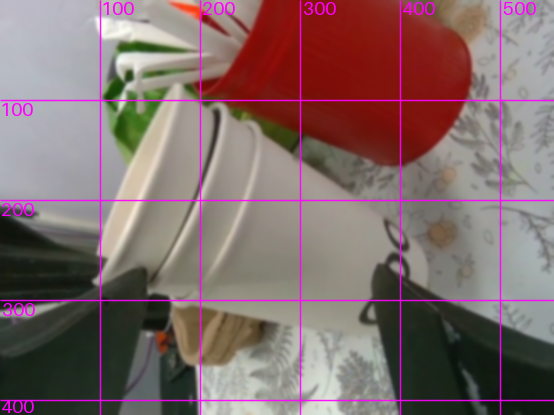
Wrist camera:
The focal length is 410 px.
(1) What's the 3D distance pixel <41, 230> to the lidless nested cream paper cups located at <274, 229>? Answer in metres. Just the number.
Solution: 0.831
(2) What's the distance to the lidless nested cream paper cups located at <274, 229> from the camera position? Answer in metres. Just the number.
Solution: 0.163
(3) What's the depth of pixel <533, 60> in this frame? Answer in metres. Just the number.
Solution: 0.240
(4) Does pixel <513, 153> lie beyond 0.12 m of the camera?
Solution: yes
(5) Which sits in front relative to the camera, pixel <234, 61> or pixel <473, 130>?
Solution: pixel <234, 61>
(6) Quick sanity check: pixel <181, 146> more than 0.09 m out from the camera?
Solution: yes
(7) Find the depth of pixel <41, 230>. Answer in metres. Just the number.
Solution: 0.832
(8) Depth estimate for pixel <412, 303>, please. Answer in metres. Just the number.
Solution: 0.109
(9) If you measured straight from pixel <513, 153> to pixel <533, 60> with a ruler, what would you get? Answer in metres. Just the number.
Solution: 0.055
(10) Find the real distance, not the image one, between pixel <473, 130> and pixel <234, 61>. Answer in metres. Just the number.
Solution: 0.155
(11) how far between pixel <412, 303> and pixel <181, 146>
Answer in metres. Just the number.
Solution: 0.088
